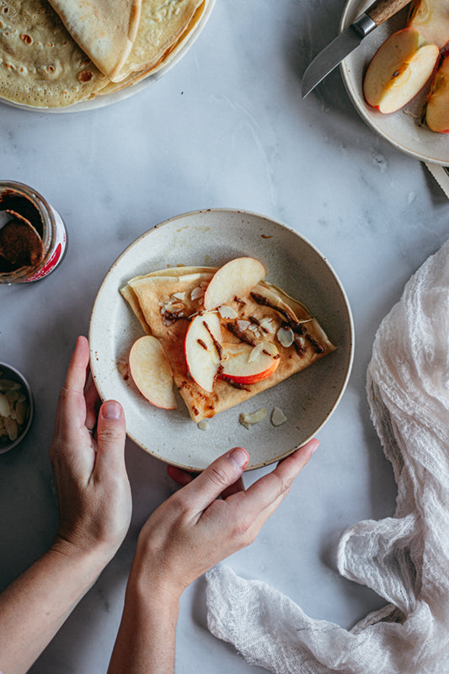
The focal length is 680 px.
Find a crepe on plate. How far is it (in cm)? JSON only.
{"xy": [243, 328], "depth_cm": 53.7}
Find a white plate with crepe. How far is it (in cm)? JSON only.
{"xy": [286, 396], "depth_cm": 54.9}
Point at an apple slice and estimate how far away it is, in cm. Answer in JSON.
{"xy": [398, 70], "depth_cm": 51.6}
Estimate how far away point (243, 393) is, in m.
0.531
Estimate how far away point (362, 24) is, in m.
0.511
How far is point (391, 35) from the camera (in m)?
0.534
